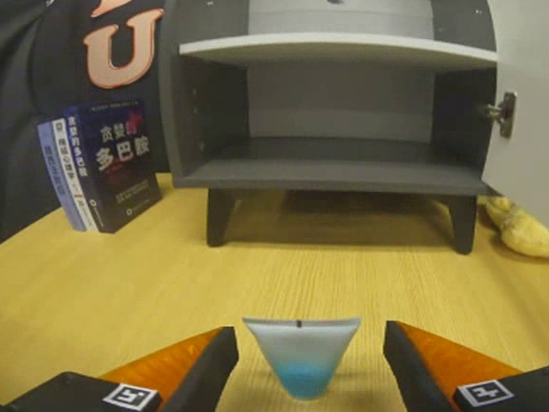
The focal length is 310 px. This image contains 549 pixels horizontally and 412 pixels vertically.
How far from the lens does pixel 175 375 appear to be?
0.095 metres

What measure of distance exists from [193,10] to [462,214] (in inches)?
18.61

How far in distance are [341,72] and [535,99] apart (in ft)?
1.301

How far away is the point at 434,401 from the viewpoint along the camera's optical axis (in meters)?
0.067

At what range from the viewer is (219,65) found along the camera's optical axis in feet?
1.456

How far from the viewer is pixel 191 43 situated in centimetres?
31.9

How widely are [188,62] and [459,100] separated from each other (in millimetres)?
402

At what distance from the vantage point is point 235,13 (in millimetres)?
464

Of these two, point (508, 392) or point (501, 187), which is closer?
point (508, 392)

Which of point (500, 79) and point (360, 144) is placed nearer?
point (500, 79)

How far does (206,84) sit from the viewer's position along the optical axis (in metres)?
0.413

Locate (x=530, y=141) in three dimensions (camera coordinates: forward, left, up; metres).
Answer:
(0.218, -0.238, 0.077)

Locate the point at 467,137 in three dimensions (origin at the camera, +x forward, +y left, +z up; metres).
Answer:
(0.398, -0.286, 0.126)

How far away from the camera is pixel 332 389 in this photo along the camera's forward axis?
18.8cm

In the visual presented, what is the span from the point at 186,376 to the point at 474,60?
0.430 m

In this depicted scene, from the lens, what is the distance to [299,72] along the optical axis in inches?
21.75

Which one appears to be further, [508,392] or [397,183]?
[397,183]
